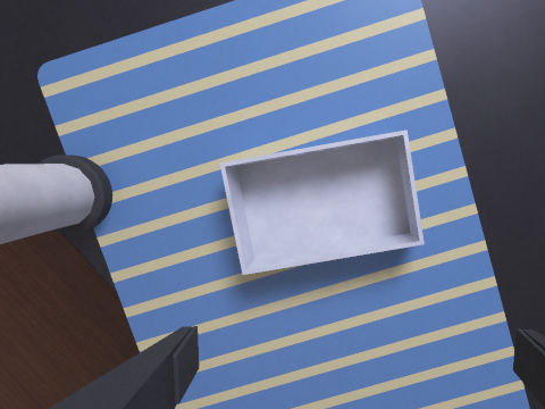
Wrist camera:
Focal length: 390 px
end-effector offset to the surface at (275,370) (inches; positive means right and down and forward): (-2.8, +8.5, +13.1)
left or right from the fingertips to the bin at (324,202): left
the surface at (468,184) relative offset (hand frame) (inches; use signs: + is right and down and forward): (+6.2, -0.6, +13.3)
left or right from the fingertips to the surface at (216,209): left
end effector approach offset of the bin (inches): 13.3
